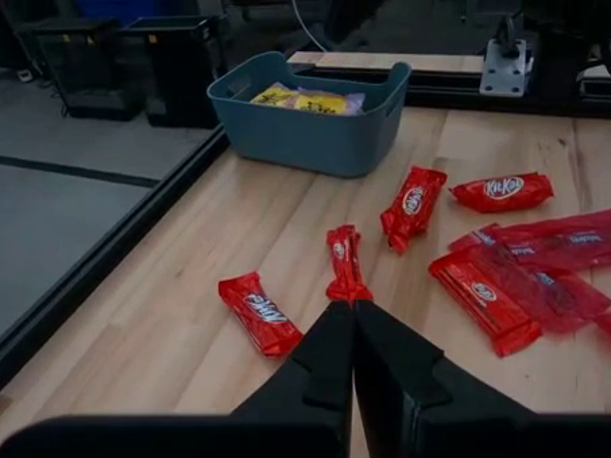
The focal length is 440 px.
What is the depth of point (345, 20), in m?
0.360
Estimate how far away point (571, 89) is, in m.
0.497
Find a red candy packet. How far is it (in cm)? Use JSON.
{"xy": [273, 333], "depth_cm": 30.2}
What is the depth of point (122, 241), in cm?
40.2
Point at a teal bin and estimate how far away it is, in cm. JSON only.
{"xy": [333, 145], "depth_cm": 43.2}
